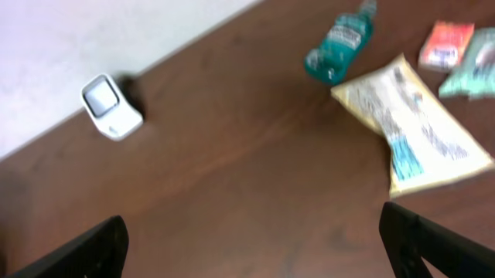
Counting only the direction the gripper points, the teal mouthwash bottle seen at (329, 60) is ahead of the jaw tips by 39.4 cm.
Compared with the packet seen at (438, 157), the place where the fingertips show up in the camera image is lower.
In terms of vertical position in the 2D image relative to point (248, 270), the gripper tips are further up.
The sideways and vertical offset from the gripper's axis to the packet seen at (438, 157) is 27.6 cm to the right and 10.2 cm down.
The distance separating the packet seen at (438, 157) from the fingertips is 38.2 cm.
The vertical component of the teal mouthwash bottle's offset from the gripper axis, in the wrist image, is 1.2 cm up.
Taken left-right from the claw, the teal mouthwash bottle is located 14.7 cm to the right.
